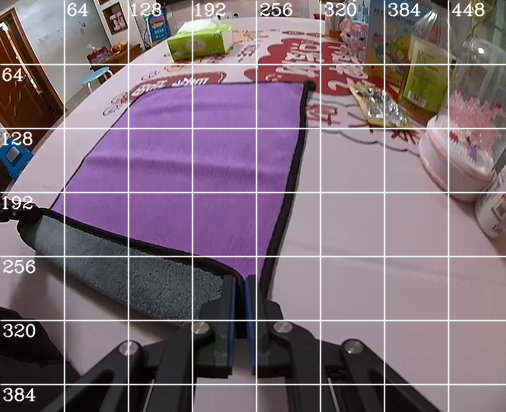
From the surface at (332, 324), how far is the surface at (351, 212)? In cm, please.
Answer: Around 9.6 centimetres
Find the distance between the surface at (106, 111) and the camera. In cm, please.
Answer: Around 36.1 centimetres
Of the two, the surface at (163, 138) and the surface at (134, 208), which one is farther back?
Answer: The surface at (163, 138)
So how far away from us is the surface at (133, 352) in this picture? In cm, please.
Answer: Around 5.4 centimetres
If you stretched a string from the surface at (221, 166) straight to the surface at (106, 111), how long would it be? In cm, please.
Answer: Around 32.5 centimetres
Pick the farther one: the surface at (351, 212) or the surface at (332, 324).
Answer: The surface at (351, 212)
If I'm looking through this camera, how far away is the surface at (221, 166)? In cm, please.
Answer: Around 22.6 centimetres
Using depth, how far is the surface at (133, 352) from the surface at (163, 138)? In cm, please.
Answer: Around 26.2 centimetres
